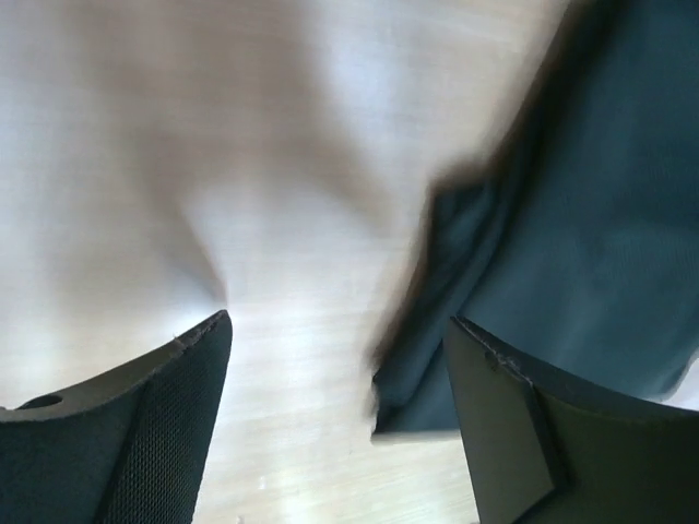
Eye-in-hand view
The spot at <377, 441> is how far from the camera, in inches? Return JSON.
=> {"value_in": 11.4}
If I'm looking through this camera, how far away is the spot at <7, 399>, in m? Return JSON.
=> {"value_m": 0.157}
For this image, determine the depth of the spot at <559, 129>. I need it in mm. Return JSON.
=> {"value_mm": 138}
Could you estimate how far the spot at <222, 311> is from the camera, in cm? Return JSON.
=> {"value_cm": 13.8}
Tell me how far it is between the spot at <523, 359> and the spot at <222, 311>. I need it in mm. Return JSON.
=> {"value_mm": 91}
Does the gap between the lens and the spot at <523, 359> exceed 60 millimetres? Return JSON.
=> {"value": true}
